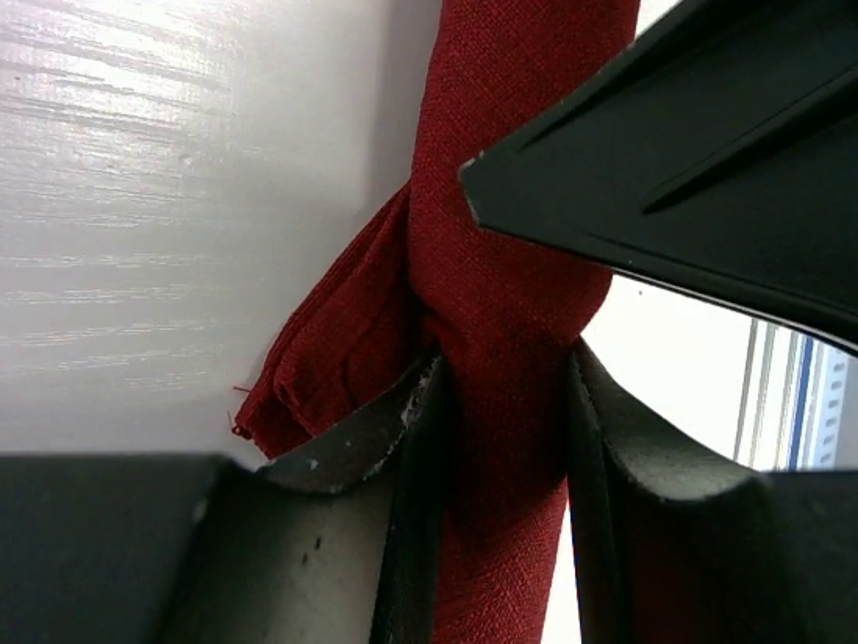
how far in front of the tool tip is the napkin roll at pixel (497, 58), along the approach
1.0 in from the fingertips.
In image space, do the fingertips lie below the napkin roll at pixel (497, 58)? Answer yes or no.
Yes.
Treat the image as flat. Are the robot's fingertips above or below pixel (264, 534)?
The robot's fingertips appear above pixel (264, 534) in the image.
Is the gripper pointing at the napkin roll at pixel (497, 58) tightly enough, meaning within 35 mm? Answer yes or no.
No.
